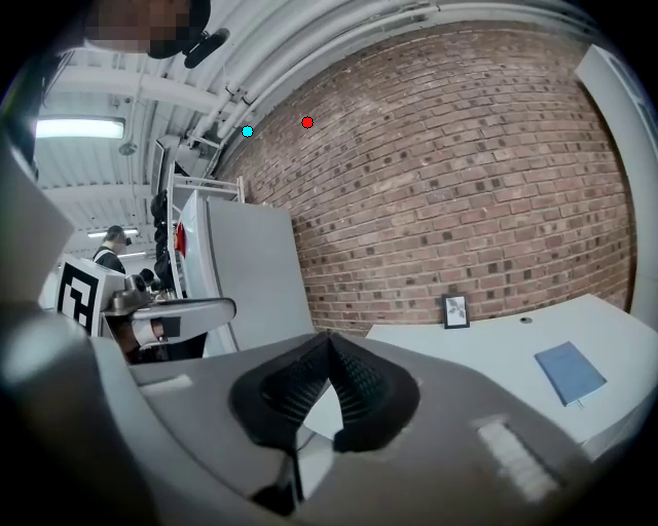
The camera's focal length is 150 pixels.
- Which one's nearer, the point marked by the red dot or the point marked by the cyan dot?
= point marked by the red dot
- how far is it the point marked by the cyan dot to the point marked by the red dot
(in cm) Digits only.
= 84.9
